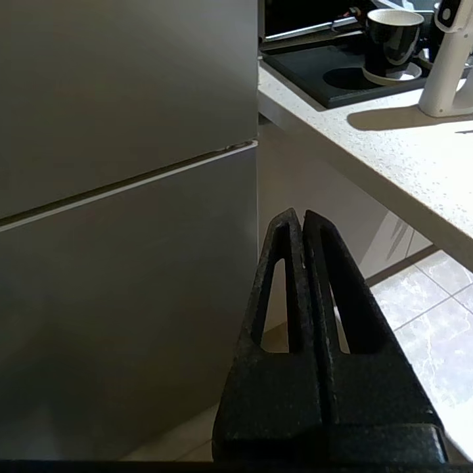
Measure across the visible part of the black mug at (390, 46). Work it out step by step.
Actual span: about 8.2 cm
Opposite edges: (368, 45), (417, 48)
Apparent span = sqrt((417 - 368)^2 + (48 - 45)^2) = 49 px
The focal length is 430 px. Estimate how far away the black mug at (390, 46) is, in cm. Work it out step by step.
Depth = focal length * actual span / apparent span = 430 * 8.2 / 49 = 72.0 cm
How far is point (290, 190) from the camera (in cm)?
95.7
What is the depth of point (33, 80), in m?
0.479
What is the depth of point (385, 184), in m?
0.551
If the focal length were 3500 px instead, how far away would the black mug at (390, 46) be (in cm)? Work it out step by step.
Depth = focal length * actual span / apparent span = 3500 * 8.2 / 49 = 585.7 cm
